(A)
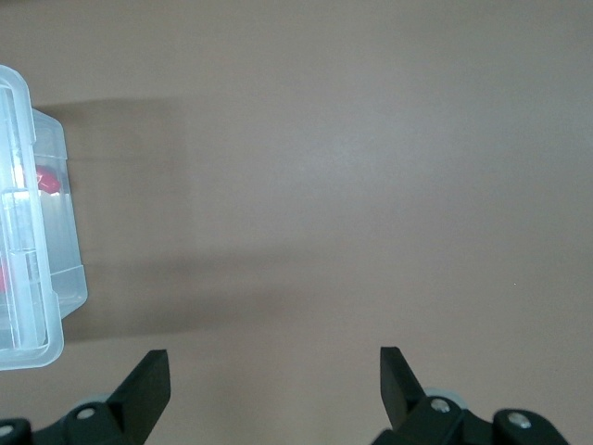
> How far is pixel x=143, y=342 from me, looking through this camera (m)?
0.664
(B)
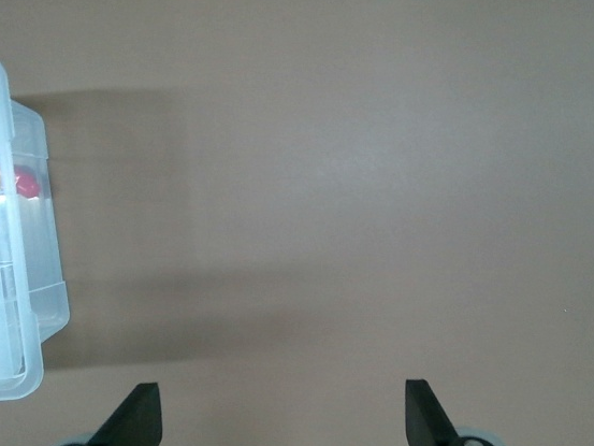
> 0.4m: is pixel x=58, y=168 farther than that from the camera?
yes
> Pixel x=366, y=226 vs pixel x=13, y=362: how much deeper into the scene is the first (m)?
0.136
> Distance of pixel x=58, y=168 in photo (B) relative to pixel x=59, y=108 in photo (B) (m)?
0.090
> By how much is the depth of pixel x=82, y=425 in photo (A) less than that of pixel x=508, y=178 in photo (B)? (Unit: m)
0.523
